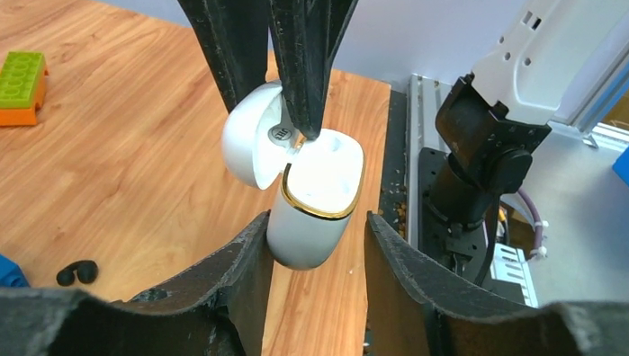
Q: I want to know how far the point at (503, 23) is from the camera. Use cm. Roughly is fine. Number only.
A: 58
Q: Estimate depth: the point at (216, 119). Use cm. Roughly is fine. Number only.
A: 47
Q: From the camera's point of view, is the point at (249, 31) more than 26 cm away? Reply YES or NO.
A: NO.
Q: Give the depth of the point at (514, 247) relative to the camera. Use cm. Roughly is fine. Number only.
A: 42
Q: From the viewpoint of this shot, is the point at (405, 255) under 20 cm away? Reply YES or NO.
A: YES.
